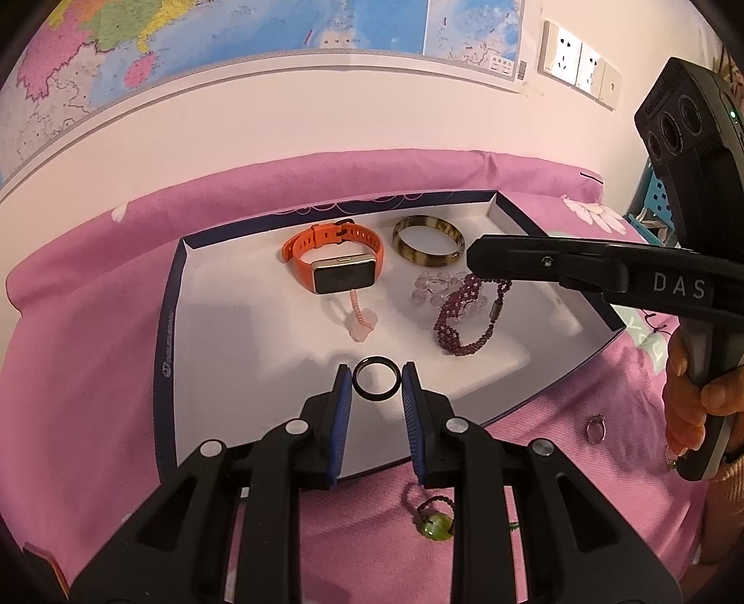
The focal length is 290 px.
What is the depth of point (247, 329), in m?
0.167
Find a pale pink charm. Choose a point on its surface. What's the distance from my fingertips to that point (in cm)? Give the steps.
Where the fingertips would meet: at (374, 374), depth ≈ 13.1 cm
Pale pink charm: at (357, 332), depth ≈ 17.1 cm
Ahead = object depth - fingertip depth = 17.1 - 13.1 = 4.0 cm
Right of the fingertips ≈ -1.0 cm
Down from the fingertips ≈ -1.5 cm
Distance = √(ahead² + right² + down²) = √(4.0² + (-1.0)² + (-1.5)²) = 4.4 cm
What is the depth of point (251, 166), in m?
0.241
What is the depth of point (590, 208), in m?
0.348
